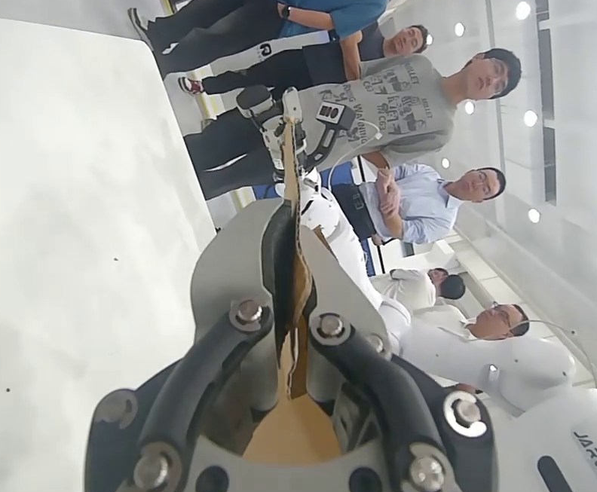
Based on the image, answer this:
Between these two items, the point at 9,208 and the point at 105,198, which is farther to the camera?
the point at 105,198

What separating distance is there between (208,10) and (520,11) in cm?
345.4

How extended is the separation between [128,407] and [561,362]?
71.4 cm

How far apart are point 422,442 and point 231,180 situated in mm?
1675

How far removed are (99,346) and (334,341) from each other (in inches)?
13.95

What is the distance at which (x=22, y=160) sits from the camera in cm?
30.7

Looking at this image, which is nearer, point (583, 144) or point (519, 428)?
point (519, 428)

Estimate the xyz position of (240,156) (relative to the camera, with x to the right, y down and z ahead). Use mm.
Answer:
(-271, -416, 1657)

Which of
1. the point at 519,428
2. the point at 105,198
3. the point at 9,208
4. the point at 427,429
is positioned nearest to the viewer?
the point at 427,429

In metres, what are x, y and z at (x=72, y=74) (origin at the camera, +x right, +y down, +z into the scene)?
(-0.264, -0.200, 0.399)

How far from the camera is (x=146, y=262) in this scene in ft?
1.586

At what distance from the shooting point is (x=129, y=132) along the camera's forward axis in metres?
0.506

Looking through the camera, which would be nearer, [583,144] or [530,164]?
[583,144]

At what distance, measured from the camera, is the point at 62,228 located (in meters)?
0.343

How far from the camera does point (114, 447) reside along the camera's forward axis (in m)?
0.068

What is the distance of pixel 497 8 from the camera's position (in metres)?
3.837

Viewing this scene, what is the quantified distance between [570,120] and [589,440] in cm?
402.4

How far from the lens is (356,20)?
1.653 metres

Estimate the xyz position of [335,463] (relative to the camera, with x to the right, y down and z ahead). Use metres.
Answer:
(0.006, 0.038, 0.063)

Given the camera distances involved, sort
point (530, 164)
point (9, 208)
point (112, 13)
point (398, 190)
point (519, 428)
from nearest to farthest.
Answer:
point (9, 208) → point (519, 428) → point (398, 190) → point (112, 13) → point (530, 164)

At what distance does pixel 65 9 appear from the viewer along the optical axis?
133.8 centimetres

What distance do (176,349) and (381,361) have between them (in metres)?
0.489

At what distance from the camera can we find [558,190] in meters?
3.851
